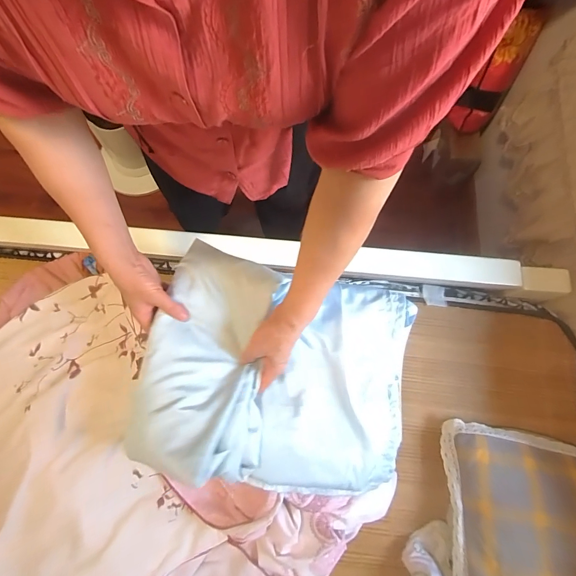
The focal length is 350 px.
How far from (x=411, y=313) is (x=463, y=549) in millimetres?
393

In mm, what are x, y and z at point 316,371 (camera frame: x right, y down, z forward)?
(42, 125, 520)

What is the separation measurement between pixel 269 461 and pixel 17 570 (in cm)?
44.5

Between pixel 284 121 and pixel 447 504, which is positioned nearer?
pixel 284 121

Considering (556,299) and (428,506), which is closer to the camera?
(428,506)

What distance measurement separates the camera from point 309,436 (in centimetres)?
48.5

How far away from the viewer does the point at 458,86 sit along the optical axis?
9.22 inches

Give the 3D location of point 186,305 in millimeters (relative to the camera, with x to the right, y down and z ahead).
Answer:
(-151, 27, 504)

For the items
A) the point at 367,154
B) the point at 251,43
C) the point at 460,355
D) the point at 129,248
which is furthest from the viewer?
the point at 460,355

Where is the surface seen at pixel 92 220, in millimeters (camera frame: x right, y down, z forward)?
(-247, -84, 426)

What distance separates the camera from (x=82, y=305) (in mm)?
653

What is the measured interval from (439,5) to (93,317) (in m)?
0.669

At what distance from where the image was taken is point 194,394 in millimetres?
459

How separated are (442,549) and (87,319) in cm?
75.4

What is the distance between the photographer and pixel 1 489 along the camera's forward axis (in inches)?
22.26

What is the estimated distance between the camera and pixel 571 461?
610 mm

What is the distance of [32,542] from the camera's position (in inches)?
21.22

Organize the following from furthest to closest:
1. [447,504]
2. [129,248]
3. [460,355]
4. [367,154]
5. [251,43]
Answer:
[460,355] → [447,504] → [129,248] → [367,154] → [251,43]

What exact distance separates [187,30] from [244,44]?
37 mm

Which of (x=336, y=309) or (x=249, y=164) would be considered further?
(x=336, y=309)

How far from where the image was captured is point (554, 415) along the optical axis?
688 mm

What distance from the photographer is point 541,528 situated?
559 mm

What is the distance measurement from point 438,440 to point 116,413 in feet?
1.917
